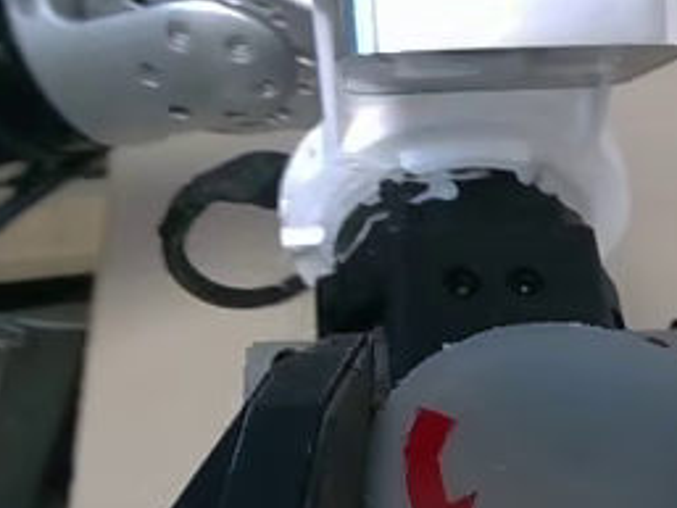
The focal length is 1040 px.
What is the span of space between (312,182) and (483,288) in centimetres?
4.5

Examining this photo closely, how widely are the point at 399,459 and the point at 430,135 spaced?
9.1cm

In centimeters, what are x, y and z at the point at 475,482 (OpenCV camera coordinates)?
(1.5, 2.6, 11.5)

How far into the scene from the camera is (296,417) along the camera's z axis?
101mm

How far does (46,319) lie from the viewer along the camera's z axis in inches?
48.46

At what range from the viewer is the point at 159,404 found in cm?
41.0

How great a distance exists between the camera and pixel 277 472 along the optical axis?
9.4 centimetres

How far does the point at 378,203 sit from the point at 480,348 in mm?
70

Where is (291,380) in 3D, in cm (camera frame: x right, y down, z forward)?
(-0.5, 1.3, 10.8)

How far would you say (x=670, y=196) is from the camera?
49.2 cm

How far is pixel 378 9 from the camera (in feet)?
0.510

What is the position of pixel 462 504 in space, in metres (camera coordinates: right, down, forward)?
(0.014, 0.028, 0.113)

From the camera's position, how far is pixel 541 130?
198 millimetres

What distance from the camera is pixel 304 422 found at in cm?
10.0

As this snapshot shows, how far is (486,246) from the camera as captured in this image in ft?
0.602

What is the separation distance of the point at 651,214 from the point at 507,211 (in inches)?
12.40
